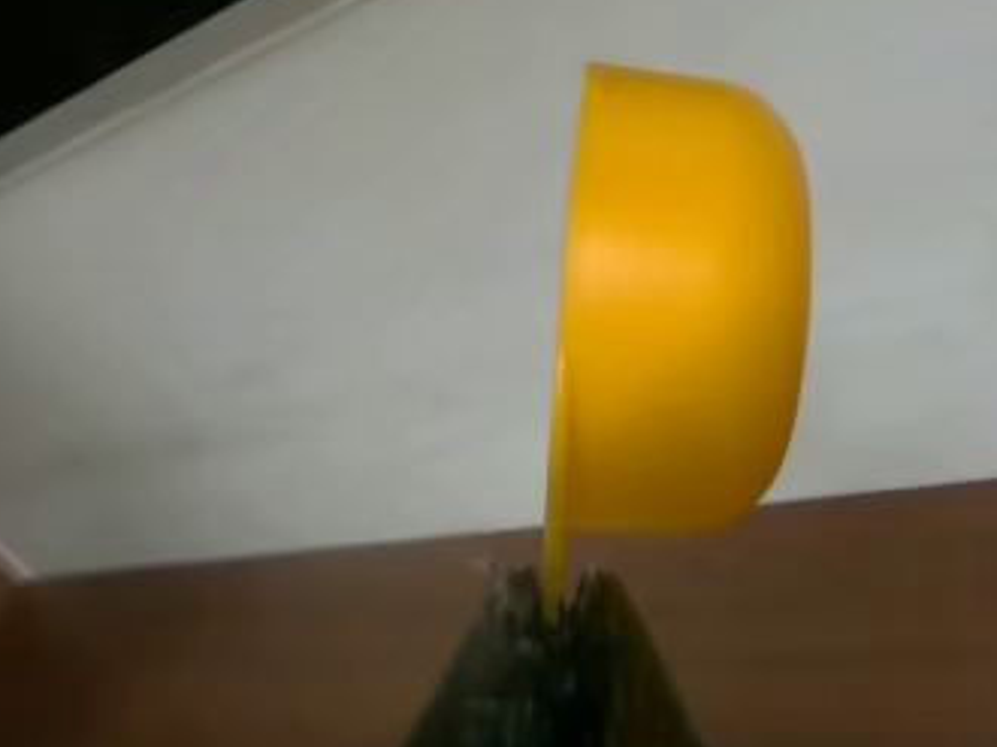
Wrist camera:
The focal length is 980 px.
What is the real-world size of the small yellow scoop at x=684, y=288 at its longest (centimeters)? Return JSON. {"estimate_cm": 5.1}
